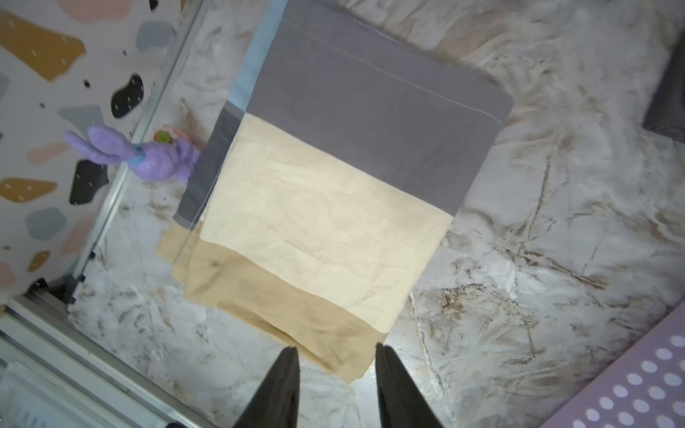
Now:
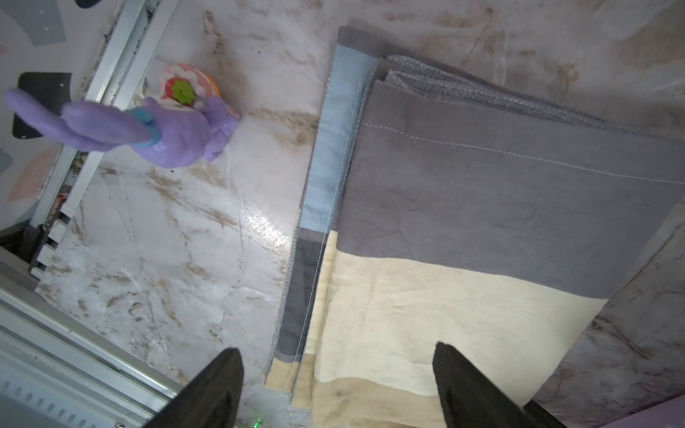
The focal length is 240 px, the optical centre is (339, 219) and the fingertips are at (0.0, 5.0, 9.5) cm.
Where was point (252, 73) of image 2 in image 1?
[209, 125]
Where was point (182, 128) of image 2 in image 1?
[158, 151]
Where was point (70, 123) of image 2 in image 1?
[92, 139]
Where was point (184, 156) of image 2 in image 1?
[161, 169]
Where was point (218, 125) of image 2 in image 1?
[186, 154]
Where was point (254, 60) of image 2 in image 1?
[210, 117]
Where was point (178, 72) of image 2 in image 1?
[161, 128]
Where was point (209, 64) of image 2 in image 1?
[184, 125]
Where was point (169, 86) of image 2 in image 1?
[155, 135]
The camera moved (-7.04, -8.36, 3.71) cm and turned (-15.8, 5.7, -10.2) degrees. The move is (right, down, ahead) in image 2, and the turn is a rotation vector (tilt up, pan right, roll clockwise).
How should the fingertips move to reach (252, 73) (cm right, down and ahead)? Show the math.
Match in image 1: (209, 125)
Lens distortion: small
With the camera's turn undone = (209, 125) rotated by (15.8, -5.7, 10.2) degrees = (178, -5)
Shift in y = -5 - 73 = -78 px
Pixels from centre = -5 - 219 = -224 px
Depth = (focal length * move down - pixels from centre * move ahead) / shift = (240 * (-8.36) - (-224) * 3.71) / (-78) = (-2006.4 - (-831.04)) / (-78) = -1175.36 / (-78) = 15.1 cm
Right of the camera ≈ -5.5 cm
Down from the camera ≈ -8.6 cm
Offset = (right, down, depth) - fingertips = (-5.5, -8.6, 15.1) - (0.0, 5.0, 9.5) = (-5.5, -13.6, 5.6) cm
Between the fingers? no
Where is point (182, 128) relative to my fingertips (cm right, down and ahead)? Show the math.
Match in image 1: (158, 151)
Lens distortion: small
With the camera's turn undone = (158, 151) rotated by (15.8, -5.7, 10.2) degrees = (109, 16)
Shift in y = 16 - 128 = -112 px
Pixels from centre = 16 - 219 = -203 px
Depth = (focal length * move down - pixels from centre * move ahead) / shift = (240 * (-8.36) - (-203) * 3.71) / (-112) = (-2006.4 - (-753.13)) / (-112) = -1253.27 / (-112) = 11.2 cm
Right of the camera ≈ -7.3 cm
Down from the camera ≈ -4.0 cm
Offset = (right, down, depth) - fingertips = (-7.3, -4.0, 11.2) - (0.0, 5.0, 9.5) = (-7.3, -9.0, 1.7) cm
Between the fingers? no
